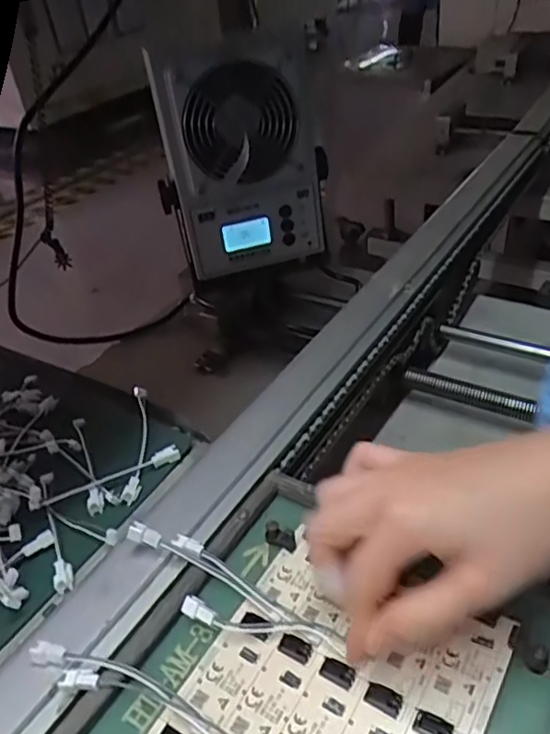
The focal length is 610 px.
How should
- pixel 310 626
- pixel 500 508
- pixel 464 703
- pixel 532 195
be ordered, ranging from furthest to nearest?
pixel 532 195
pixel 310 626
pixel 464 703
pixel 500 508

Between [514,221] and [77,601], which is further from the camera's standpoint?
[514,221]

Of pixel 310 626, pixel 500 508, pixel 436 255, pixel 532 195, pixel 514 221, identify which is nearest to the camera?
pixel 500 508

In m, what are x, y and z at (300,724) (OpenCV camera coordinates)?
(0.012, 0.164, 0.281)

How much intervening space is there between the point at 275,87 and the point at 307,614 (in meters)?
0.433

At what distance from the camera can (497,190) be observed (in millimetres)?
658

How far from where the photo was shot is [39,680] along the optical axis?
0.302 m

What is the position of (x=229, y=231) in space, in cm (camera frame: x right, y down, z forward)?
(-4.6, -13.8, 62.6)

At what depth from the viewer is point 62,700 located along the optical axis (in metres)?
0.294

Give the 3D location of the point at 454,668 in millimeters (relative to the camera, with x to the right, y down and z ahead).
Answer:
(87, 145, 294)

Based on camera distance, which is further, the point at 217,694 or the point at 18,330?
the point at 18,330

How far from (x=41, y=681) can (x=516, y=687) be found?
0.751 feet

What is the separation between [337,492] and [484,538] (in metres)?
0.072

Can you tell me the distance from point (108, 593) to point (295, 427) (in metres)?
0.167

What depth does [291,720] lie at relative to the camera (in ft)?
0.927

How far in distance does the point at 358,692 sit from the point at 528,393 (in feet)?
1.329

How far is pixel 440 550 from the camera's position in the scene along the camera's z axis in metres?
0.259

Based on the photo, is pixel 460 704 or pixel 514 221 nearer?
pixel 460 704

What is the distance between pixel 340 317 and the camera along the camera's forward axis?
50.9 centimetres

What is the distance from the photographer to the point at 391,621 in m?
0.267

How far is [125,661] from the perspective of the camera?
0.984ft

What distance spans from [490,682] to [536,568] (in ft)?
0.246

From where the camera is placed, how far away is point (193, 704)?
291 millimetres
